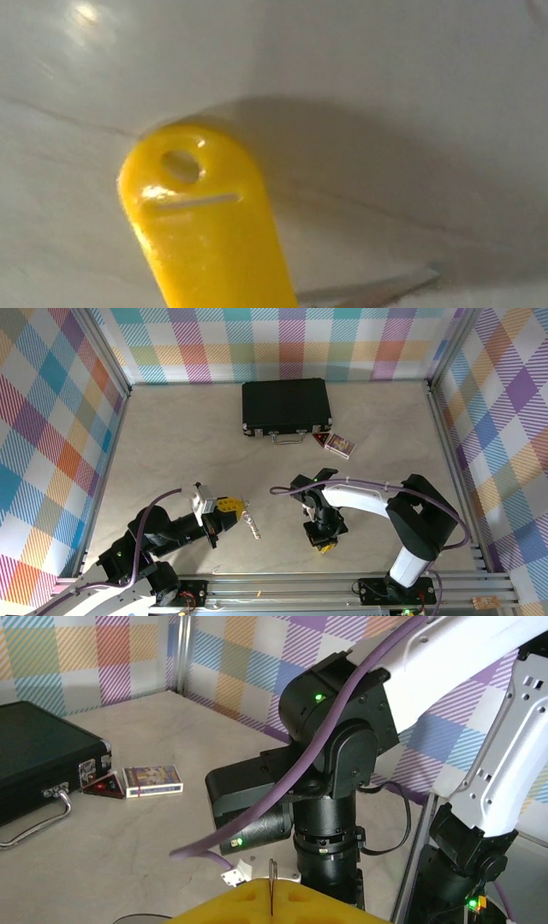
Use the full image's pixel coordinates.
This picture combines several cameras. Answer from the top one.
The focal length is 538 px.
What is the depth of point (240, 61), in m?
0.068
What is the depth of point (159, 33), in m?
0.066
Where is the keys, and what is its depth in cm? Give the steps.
Position in the image: (215, 258)
Edge pixels: (151, 270), (276, 230)
Size in the image = sqrt((276 - 151)**2 + (270 - 230)**2) = 131 px
Physical size ~ 2.1 cm
Distance = focal length * physical size / size in the image = 538 * 2.1 / 131 = 8.6 cm
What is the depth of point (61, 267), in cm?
10.1
